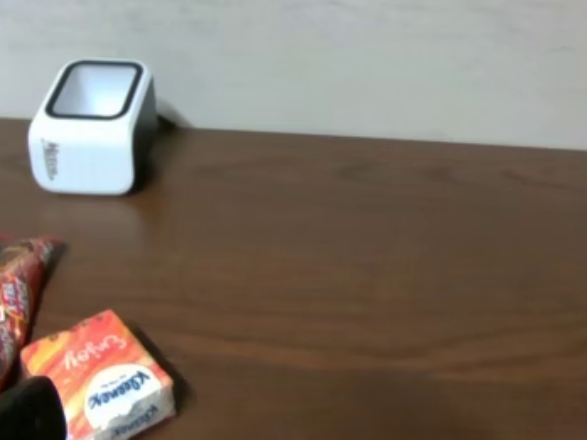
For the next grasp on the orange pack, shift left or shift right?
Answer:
Left.
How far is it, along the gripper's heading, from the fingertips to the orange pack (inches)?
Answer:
Approx. 5.4 inches.
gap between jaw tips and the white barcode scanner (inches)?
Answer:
Approx. 16.9 inches.
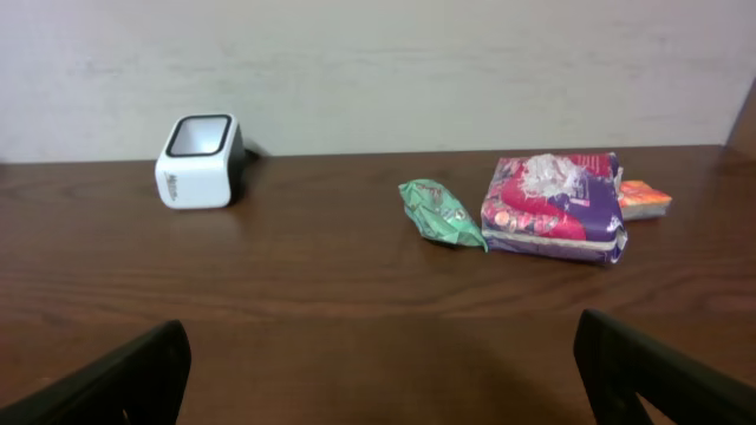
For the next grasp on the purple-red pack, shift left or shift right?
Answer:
Right.
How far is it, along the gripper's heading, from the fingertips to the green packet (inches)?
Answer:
Approx. 11.1 inches.
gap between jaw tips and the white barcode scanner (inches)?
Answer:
Approx. 16.7 inches.
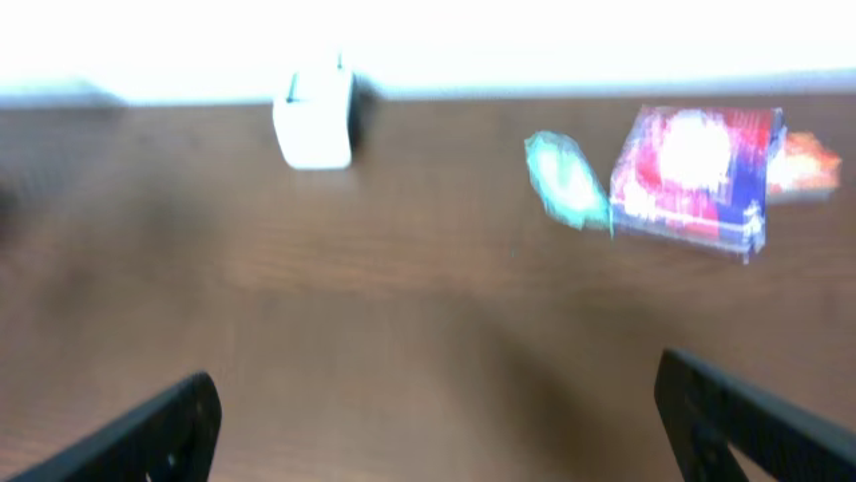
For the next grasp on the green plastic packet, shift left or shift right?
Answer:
Right.
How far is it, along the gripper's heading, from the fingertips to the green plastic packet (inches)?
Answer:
Approx. 13.5 inches.
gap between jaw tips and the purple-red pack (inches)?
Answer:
Approx. 15.0 inches.
